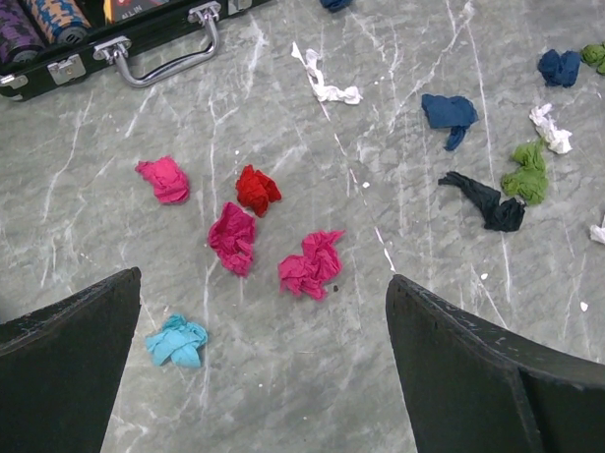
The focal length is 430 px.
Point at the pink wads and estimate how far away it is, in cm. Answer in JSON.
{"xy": [310, 266], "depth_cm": 35.7}
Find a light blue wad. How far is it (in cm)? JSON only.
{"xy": [177, 342], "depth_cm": 32.3}
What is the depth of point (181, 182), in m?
0.369
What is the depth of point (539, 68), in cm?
49.3
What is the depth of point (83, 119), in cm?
38.9
